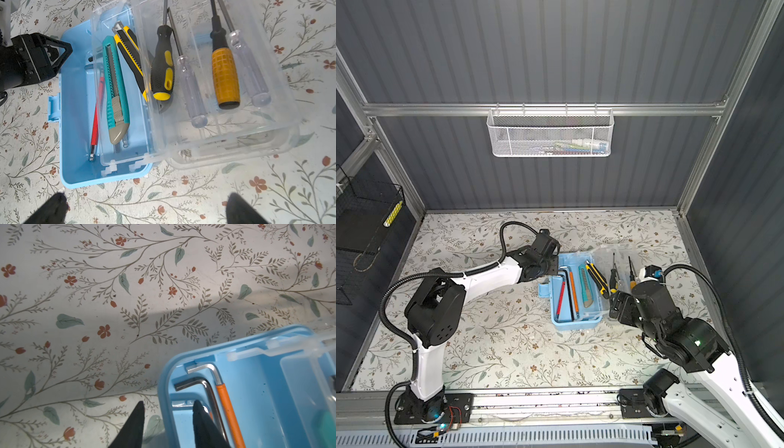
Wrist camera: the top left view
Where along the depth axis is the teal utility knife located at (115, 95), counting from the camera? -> 266 mm
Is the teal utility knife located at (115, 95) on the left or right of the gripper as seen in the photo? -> Left
